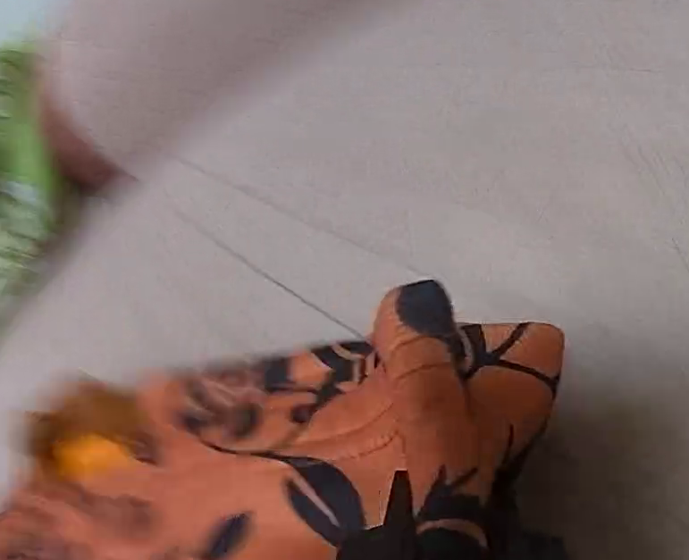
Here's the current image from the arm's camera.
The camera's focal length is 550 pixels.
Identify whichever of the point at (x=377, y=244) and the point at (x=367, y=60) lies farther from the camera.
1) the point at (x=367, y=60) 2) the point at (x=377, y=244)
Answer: 1
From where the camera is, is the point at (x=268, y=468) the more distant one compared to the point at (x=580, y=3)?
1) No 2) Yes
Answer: 1
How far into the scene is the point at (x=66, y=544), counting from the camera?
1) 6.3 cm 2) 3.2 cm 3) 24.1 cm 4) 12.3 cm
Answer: 3
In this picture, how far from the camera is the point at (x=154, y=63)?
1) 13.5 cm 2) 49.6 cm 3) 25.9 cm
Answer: 2
